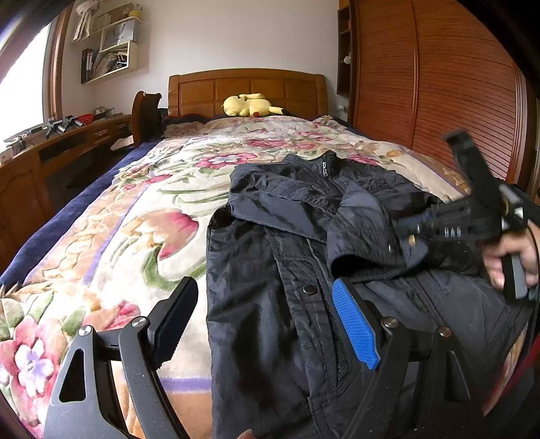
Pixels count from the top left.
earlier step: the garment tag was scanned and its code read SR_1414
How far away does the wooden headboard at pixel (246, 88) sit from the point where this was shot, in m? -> approximately 1.440 metres
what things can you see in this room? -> bed, floral bedspread, dark clothing, plush toy, wooden wardrobe, desk, wall shelves
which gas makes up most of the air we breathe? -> nitrogen
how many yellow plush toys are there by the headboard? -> just one
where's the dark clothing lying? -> the dark clothing is lying on the floral bedspread.
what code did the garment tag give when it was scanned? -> the garment tag's code was SR_1414.
